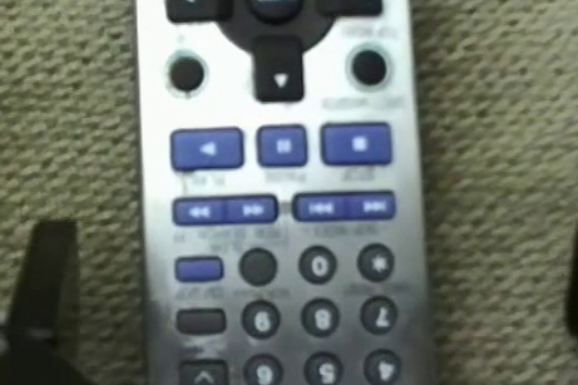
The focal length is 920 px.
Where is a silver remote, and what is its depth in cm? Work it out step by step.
Pixel: (286, 277)
Edge pixels: (138, 71), (411, 62)
Size in pixels = √((411 − 138)² + (71 − 62)²) = 273 px
Real size ≈ 4.9 cm
Distance = focal length × real size / size in pixels = 920 × 4.9 / 273 = 16.5 cm
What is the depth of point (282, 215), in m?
0.160
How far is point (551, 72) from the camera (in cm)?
18.4
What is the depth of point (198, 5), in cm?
16.2
